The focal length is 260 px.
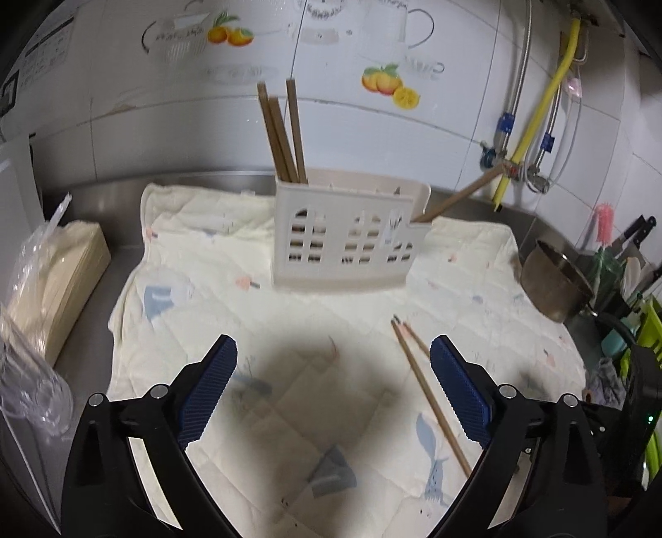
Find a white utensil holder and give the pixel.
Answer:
(347, 240)

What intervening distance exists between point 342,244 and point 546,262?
15.13 inches

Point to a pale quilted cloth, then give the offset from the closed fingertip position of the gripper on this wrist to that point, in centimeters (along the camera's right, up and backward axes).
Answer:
[207,256], offset (-17.4, 5.0, -19.1)

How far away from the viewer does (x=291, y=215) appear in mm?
252

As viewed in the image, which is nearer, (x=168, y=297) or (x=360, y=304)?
(x=168, y=297)

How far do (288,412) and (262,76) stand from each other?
1.290 feet

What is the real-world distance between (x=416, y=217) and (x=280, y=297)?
0.640 ft

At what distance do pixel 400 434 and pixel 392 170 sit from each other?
376 mm

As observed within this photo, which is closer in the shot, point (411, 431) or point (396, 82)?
point (411, 431)

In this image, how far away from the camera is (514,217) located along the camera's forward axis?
0.488 meters

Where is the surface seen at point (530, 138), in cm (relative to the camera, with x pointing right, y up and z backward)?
(39.9, 26.2, -34.8)

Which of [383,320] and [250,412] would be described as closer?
[250,412]

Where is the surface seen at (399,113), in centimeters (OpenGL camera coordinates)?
(10.3, 23.8, -33.2)

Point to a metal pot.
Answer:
[554,281]

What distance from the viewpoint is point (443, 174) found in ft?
1.368

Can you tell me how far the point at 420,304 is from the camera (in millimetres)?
339

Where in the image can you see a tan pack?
[70,269]

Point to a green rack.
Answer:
(649, 327)

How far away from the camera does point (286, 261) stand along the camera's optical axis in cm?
29.1

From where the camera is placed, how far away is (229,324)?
0.849ft

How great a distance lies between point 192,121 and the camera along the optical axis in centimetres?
27.5

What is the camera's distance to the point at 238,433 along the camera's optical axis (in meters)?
0.171
